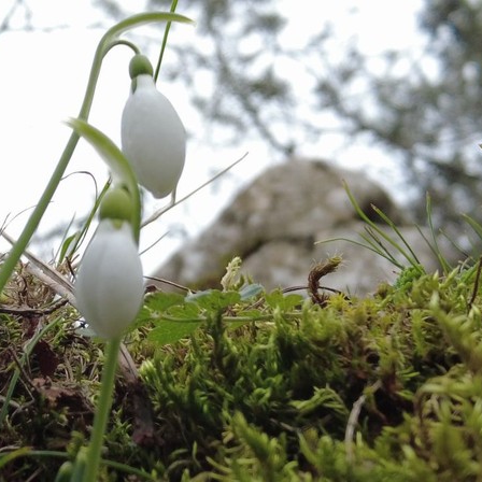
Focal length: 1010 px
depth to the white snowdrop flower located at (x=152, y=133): 20.6 cm.
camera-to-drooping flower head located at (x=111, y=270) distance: 18.2 cm.
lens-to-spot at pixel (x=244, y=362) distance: 24.3 cm.
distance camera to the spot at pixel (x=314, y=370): 22.9 cm.
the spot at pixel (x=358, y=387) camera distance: 22.6 cm.
